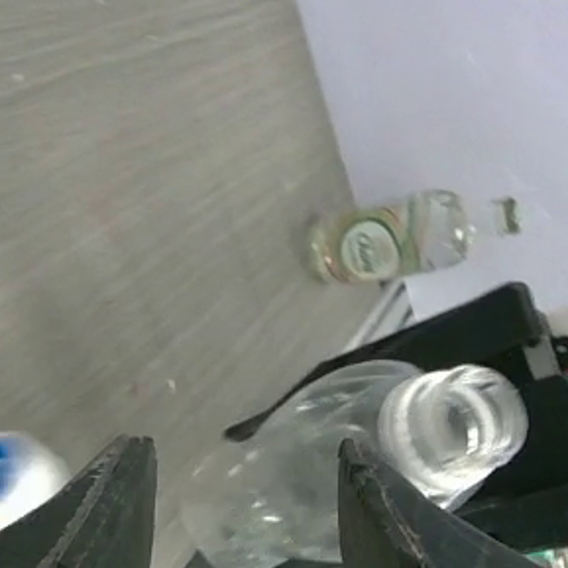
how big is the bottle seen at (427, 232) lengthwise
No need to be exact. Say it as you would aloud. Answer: seventeen centimetres
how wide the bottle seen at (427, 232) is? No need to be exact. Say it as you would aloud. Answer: six centimetres
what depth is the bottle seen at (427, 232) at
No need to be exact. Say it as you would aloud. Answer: sixty centimetres
